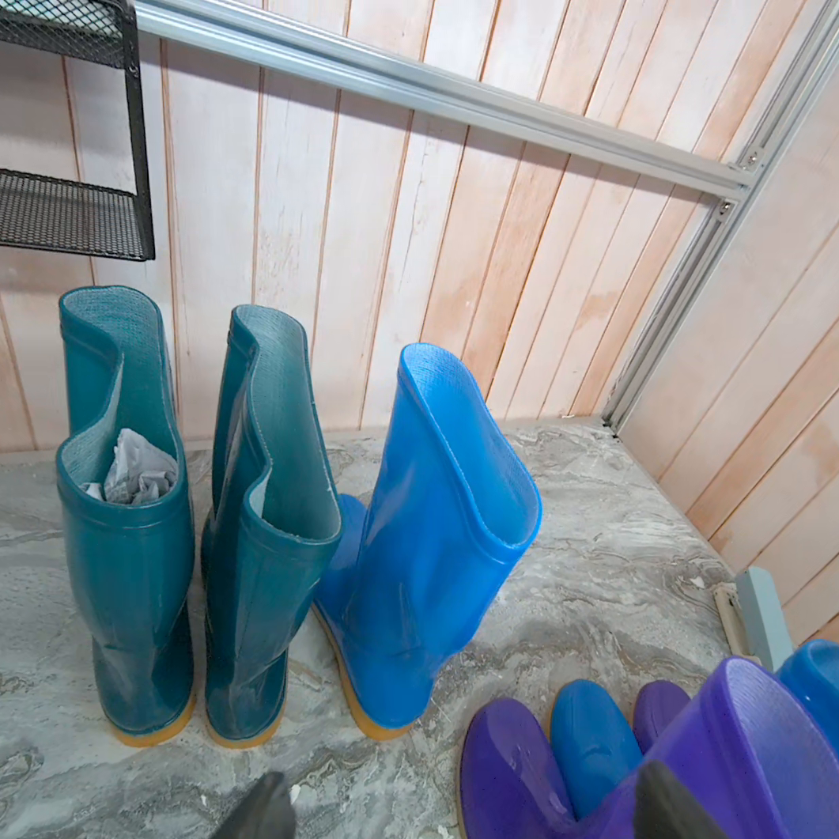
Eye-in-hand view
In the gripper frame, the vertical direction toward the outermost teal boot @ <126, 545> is down.
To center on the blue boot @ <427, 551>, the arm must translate left.
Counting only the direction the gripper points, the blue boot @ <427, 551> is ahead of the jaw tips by 202 millimetres.
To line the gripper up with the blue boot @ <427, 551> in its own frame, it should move 22 millimetres left and 87 millimetres down.
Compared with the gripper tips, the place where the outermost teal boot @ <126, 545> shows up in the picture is higher.
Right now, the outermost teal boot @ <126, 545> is 195 millimetres from the gripper tips.
